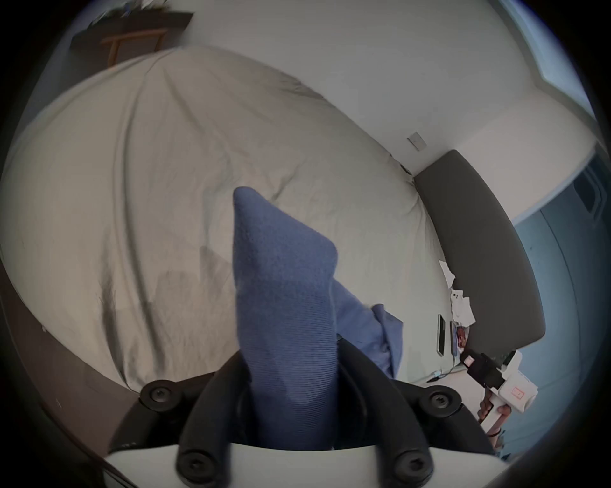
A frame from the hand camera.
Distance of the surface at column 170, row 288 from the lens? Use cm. 18 cm
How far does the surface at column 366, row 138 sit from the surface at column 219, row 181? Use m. 1.13 m
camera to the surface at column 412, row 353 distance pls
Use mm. 375 mm
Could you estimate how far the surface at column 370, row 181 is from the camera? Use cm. 66 cm
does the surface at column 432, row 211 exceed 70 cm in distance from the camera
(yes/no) yes
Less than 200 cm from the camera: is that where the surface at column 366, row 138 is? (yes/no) yes
